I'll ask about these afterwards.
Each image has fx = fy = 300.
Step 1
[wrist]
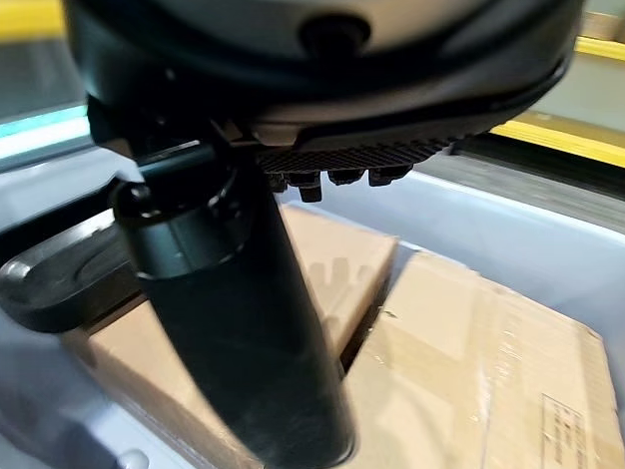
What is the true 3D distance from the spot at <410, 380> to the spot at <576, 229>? The distance is about 17.5 centimeters.
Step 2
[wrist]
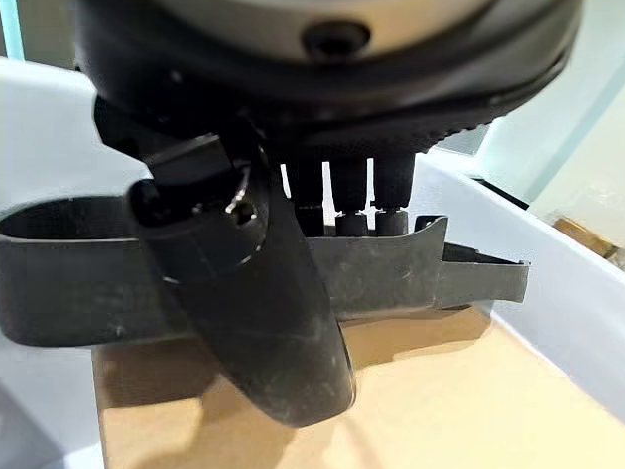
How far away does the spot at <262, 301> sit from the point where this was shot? The depth is 7.0 centimeters.
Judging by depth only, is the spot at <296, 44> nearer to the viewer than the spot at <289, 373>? Yes
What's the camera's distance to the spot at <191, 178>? Estimated at 6.4 centimeters.
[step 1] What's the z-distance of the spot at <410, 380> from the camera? 20.3 centimeters from the camera.
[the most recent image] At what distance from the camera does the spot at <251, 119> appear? Maybe 6.1 centimeters.
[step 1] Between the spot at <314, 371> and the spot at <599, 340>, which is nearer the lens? It's the spot at <314, 371>.
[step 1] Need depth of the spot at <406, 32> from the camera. It's 4.3 centimeters away.
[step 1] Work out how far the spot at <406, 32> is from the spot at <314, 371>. 6.4 centimeters
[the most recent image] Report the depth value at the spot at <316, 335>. Around 8.1 centimeters.
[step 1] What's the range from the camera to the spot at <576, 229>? Estimated at 23.4 centimeters.
